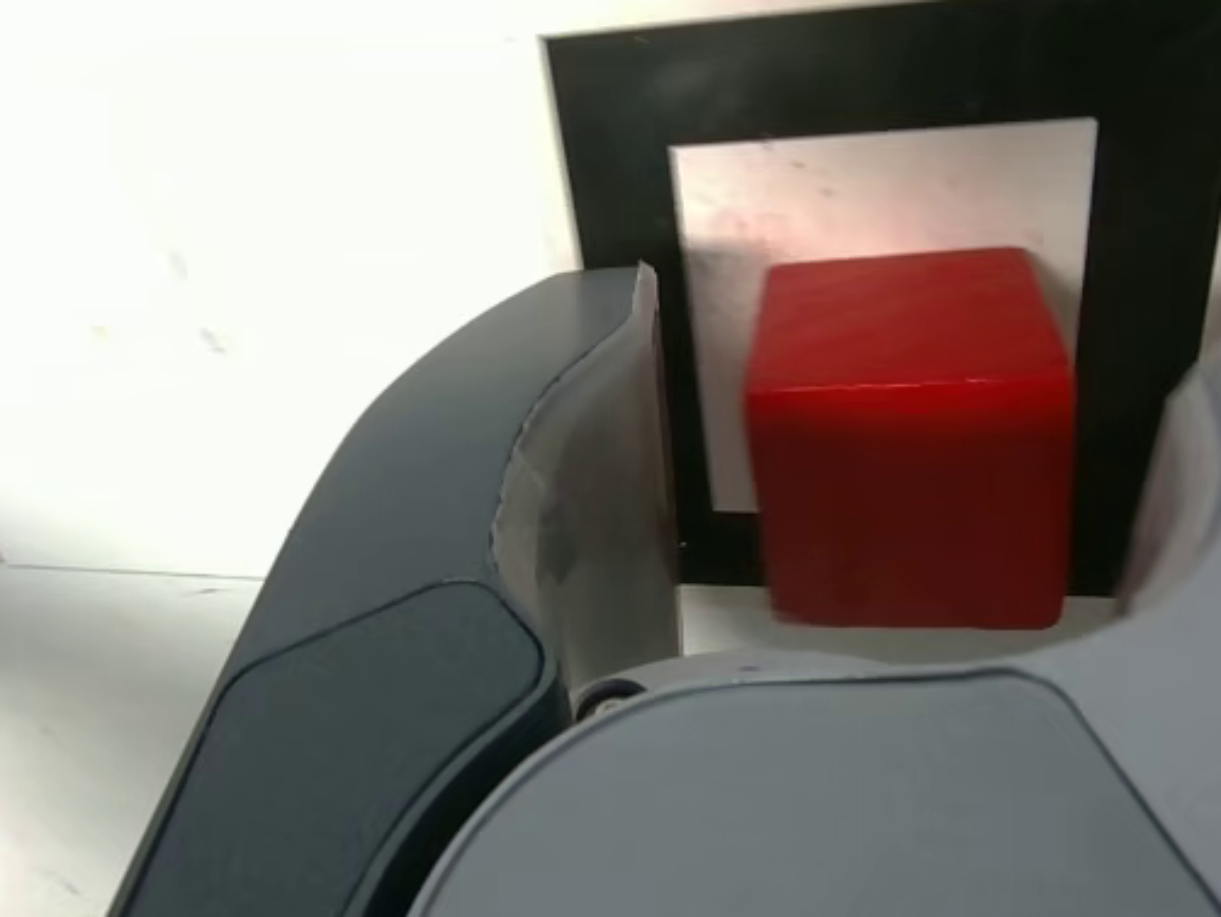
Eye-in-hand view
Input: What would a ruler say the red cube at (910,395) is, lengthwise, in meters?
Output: Best guess, 0.054 meters.
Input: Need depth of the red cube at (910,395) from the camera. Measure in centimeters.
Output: 11.3 centimeters.
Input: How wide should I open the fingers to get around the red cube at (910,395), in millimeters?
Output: Just about 38 millimeters.
